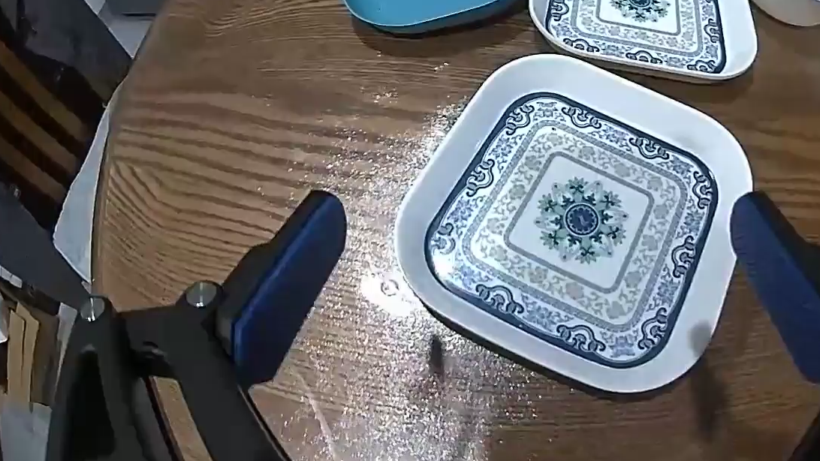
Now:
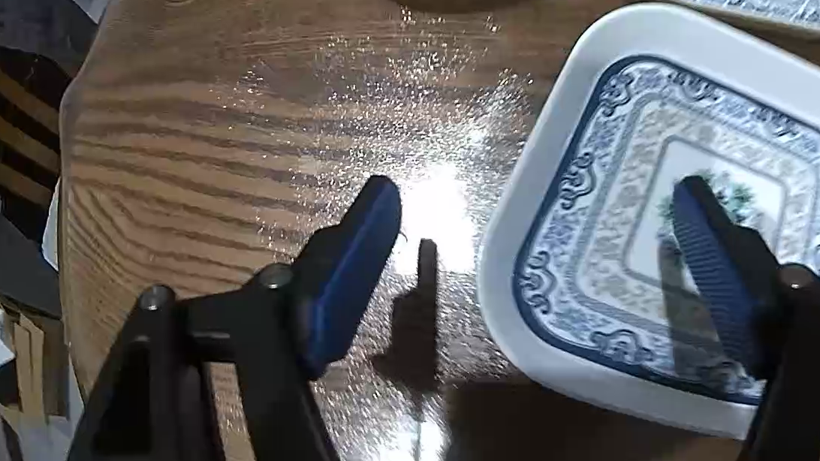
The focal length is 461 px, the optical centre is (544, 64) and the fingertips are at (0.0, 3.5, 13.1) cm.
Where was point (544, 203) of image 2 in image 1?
[454, 191]
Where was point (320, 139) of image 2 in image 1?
[308, 138]
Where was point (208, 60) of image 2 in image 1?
[231, 78]
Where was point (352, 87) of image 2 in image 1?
[334, 104]
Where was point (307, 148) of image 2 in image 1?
[298, 143]
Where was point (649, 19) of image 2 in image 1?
[547, 66]
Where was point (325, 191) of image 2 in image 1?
[308, 173]
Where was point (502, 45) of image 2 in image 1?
[444, 82]
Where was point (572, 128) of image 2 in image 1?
[480, 141]
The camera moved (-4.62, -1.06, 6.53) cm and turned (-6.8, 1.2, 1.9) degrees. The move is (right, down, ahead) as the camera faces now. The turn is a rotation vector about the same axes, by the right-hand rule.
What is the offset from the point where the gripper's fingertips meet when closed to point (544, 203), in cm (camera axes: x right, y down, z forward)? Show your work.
Match in image 1: (454, 191)
Lens distortion: small
Corrected for the turn = (454, 191) rotated by (6.8, -1.2, -1.9) degrees = (450, 137)
Parallax in x = 450 - 544 = -94 px
Pixels from centre = 450 - 544 = -94 px
Depth = (focal length * move right - pixels from centre * move ahead) / parallax = (461 * (-4.62) - (-94) * 6.53) / (-94) = (-2129.82 - (-613.82)) / (-94) = -1516 / (-94) = 16.1 cm
Right of the camera = (x - centre x) * depth / focal length = (544 - 544) * 16.1 / 461 = 0.0 cm
Down from the camera = (y - centre y) * depth / focal length = (203 - 64) * 16.1 / 461 = 4.9 cm
From the fingertips = (right, down, depth) - fingertips = (0.0, 4.9, 16.1) - (0.0, 3.5, 13.1) = (0.0, 1.4, 3.0) cm
If I closed now, would that point be between the fingertips? no
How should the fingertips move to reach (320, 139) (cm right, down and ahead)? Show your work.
Match in image 1: (308, 138)
Lens distortion: too large to triangulate
Estimated depth: about 16.0 cm
Right of the camera: about -8.6 cm
Down from the camera: about 2.9 cm
From the fingertips = (right, down, depth) - fingertips = (-8.6, 2.9, 16.0) - (0.0, 3.5, 13.1) = (-8.6, -0.6, 2.9) cm
If I closed now, would that point be between the fingertips? no
